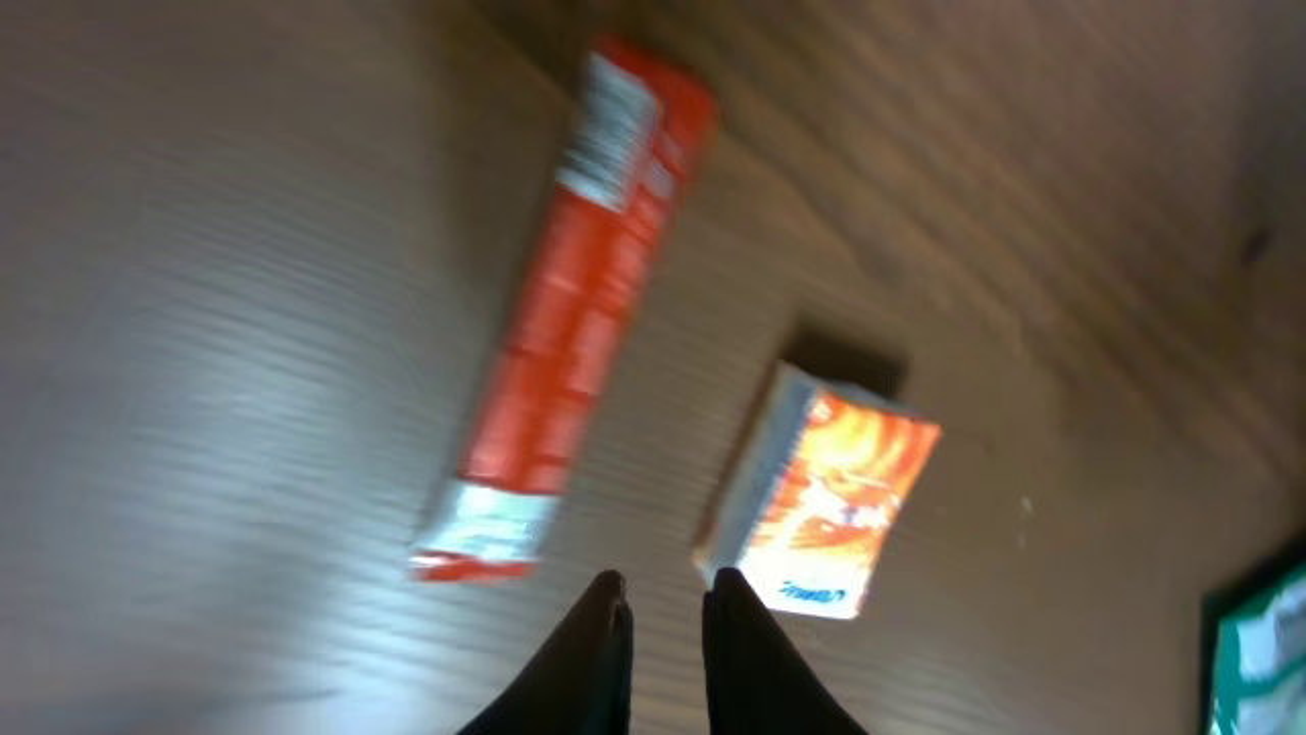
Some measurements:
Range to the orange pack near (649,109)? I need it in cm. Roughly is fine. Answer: Close to 17 cm.
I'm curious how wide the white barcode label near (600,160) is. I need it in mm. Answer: Best guess: 17 mm.
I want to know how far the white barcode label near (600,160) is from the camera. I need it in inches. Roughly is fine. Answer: Looks like 7 in.
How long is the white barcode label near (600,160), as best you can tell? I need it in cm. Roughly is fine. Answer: Estimated 3 cm.
